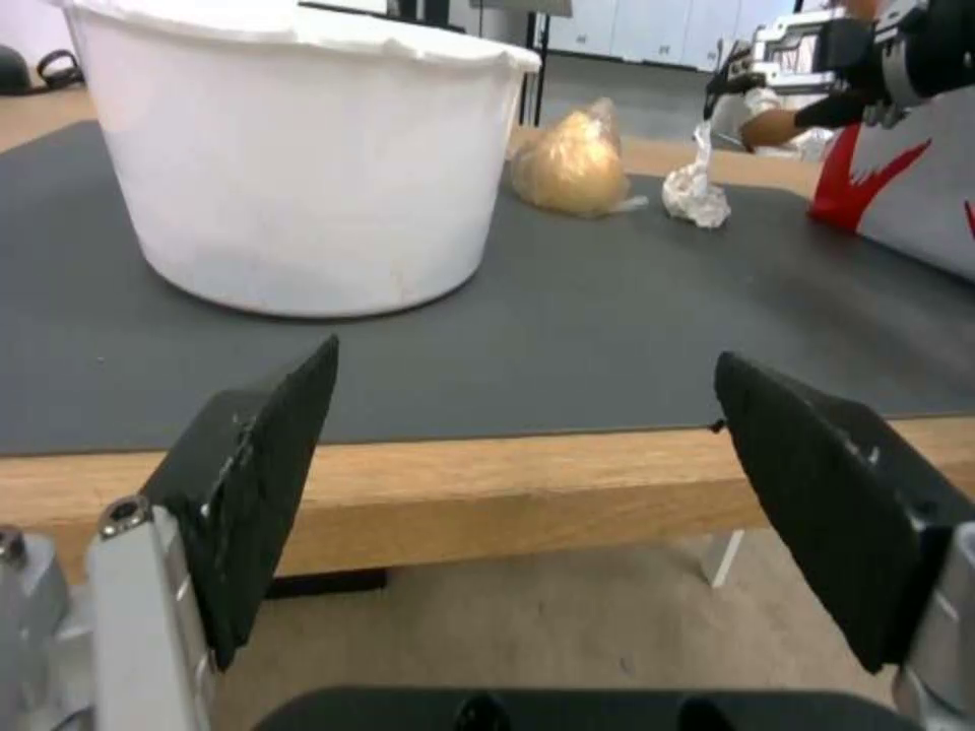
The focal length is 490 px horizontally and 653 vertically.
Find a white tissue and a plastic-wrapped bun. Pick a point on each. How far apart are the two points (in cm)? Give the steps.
White tissue: pixel (692, 199), depth ≈ 43.0 cm
Plastic-wrapped bun: pixel (567, 171), depth ≈ 39.0 cm
Difference in the image plane ≈ 11.6 cm
Depth difference = 43.0 − 39.0 = 4.0 cm
Distance = √(difference in the image plane² + depth difference²) = √(11.6² + 4.0²) = 12.3 cm
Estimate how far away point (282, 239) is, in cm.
19.9
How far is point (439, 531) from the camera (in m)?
0.17
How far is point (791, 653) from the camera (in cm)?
114.2
